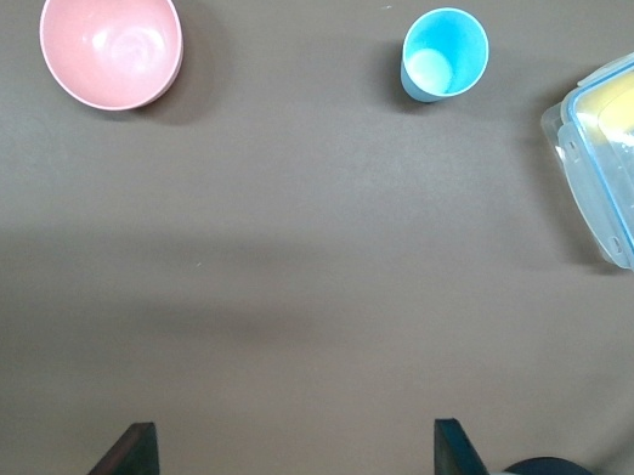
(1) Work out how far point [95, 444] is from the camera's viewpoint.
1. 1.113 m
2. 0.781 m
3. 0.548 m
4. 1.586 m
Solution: 3
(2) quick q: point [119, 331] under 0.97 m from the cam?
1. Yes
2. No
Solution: 1
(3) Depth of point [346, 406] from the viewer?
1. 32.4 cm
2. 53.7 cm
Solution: 2
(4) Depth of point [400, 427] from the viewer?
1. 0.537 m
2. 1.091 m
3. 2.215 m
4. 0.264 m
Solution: 1
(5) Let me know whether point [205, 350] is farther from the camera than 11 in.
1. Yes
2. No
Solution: 1
